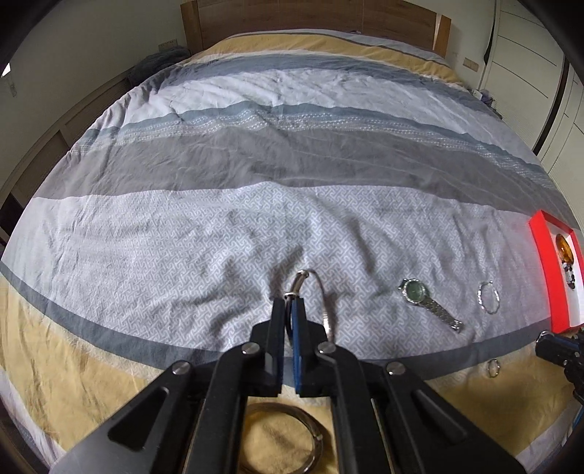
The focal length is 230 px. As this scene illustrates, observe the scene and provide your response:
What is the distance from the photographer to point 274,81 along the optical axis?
1.575 feet

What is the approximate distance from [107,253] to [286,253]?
0.212m

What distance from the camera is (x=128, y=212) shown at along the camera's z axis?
23.4cm

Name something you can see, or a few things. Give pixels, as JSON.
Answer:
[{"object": "wooden headboard", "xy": [310, 22]}, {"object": "large thin silver hoop bangle", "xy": [324, 297]}, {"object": "small ring", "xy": [493, 367]}, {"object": "gold bangle", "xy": [281, 434]}]

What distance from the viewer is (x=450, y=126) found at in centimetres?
37.9

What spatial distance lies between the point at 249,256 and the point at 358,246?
100 millimetres

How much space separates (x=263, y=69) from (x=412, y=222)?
69.9cm

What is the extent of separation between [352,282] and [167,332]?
6.50 inches

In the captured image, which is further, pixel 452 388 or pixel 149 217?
pixel 149 217

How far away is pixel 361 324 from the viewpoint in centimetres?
16.5

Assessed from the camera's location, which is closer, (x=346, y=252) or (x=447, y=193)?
(x=346, y=252)

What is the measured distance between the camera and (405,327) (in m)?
0.161

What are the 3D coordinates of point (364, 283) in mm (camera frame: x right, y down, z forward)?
(65, 32, 183)

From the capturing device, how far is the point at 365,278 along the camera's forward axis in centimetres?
18.6

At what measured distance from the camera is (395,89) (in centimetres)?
48.8

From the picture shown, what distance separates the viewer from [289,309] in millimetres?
118

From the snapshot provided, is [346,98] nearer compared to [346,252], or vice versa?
[346,252]

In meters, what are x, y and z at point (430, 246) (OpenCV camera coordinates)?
(0.148, 0.001, 0.200)
